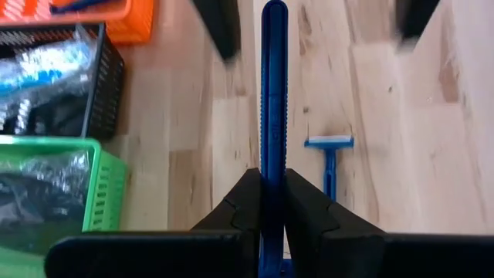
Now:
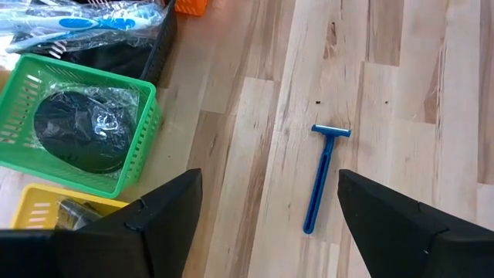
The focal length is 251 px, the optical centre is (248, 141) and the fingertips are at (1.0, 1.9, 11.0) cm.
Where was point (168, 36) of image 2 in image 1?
[113, 74]
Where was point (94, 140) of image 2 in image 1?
[47, 220]
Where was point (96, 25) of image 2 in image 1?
[17, 86]
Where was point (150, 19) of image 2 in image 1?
[79, 62]
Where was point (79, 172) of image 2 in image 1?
[41, 261]
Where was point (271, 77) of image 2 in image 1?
[243, 92]
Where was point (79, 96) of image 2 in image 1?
[13, 177]
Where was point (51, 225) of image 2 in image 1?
out of view
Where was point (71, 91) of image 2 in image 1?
[1, 173]
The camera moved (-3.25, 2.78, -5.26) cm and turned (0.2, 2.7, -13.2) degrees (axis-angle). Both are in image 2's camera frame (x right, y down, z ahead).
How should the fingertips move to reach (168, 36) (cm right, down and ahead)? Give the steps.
Same point in image 1: (113, 74)
Lens distortion: small
Without the rotation = (113, 74) rotated by (-0.2, -2.7, 13.2) degrees = (117, 42)
Shift in x = 117 - 168 = -51 px
Pixels from centre = 117 - 248 = -131 px
Depth = (focal length * move right - pixels from centre * move ahead) / shift = (251 * (-3.25) - (-131) * (-5.26)) / (-51) = (-815.75 - 689.06) / (-51) = -1504.81 / (-51) = 29.5 cm
Right of the camera ~ -9.5 cm
Down from the camera ~ -12.4 cm
From the fingertips = (right, down, depth) - fingertips = (-9.5, -12.4, 29.5) - (1.0, 1.9, 11.0) = (-10.5, -14.3, 18.5) cm
Would closing now pinch that exact spot? no
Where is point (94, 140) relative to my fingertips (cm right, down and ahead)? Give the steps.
Same point in image 1: (47, 220)
Lens distortion: small
Without the rotation = (47, 220) rotated by (-0.2, -2.7, 13.2) degrees = (13, 173)
Shift in x = 13 - 94 = -81 px
Pixels from centre = 13 - 248 = -235 px
Depth = (focal length * move right - pixels from centre * move ahead) / shift = (251 * (-3.25) - (-235) * (-5.26)) / (-81) = (-815.75 - 1236.1) / (-81) = -2051.85 / (-81) = 25.3 cm
Right of the camera ~ -15.7 cm
Down from the camera ~ 0.0 cm
From the fingertips = (right, down, depth) - fingertips = (-15.7, 0.0, 25.3) - (1.0, 1.9, 11.0) = (-16.7, -1.9, 14.3) cm
Would closing now pinch that exact spot? no
